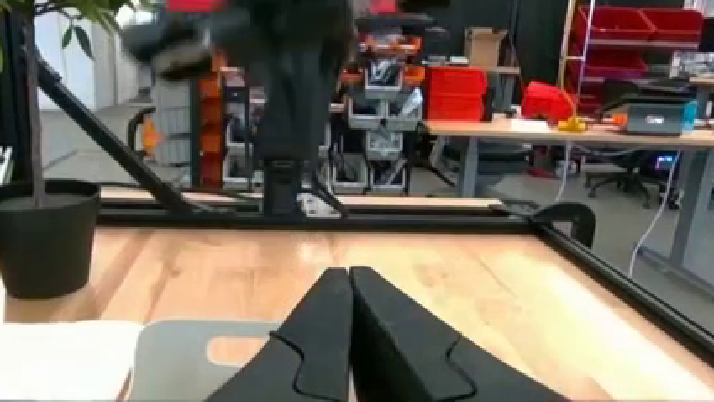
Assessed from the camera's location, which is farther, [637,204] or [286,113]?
[637,204]

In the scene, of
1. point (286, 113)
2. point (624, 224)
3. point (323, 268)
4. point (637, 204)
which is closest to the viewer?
point (286, 113)

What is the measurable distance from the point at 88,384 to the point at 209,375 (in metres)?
0.093

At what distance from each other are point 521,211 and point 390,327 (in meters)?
0.761

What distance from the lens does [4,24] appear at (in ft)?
1.375

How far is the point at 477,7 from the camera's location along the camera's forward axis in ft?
12.436

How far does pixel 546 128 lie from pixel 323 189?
65.91 inches

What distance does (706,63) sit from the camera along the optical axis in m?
3.793

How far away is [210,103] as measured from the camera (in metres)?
2.522

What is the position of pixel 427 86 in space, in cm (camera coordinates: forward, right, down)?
(221.6, 27.5, -45.8)

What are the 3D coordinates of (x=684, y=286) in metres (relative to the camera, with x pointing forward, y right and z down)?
(2.613, 1.456, 0.383)

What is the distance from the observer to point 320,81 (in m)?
0.299

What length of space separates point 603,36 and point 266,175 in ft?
11.982

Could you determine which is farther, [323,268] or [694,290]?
[694,290]

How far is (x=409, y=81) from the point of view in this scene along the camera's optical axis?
2.149 meters

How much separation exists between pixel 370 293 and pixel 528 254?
0.647m

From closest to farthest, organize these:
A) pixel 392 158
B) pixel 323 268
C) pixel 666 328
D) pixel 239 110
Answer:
pixel 666 328, pixel 323 268, pixel 392 158, pixel 239 110

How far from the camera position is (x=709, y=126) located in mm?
2502

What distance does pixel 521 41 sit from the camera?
150.15 inches

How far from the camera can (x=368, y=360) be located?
0.084 m

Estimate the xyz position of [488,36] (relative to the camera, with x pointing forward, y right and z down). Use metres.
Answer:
(3.654, 0.843, -1.078)

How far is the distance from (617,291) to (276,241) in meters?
0.383

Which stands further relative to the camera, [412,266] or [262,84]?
[412,266]
